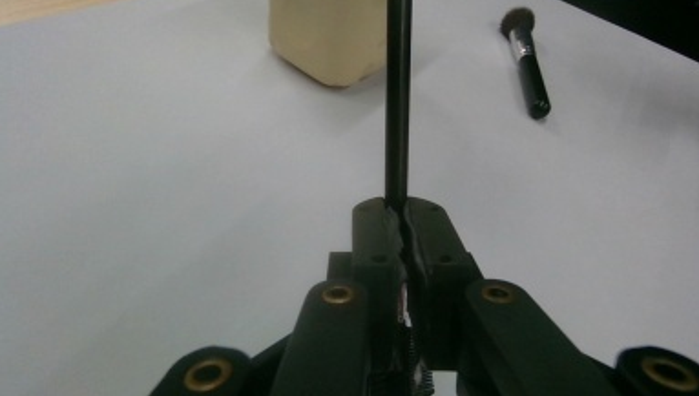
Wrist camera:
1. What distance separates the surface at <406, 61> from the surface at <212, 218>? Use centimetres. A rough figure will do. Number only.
15
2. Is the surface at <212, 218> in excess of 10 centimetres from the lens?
yes
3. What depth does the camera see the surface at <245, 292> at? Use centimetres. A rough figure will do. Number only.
18
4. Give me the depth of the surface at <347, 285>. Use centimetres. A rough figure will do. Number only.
7
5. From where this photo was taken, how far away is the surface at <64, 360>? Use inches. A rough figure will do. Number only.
6
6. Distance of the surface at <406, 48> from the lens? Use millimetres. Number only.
98
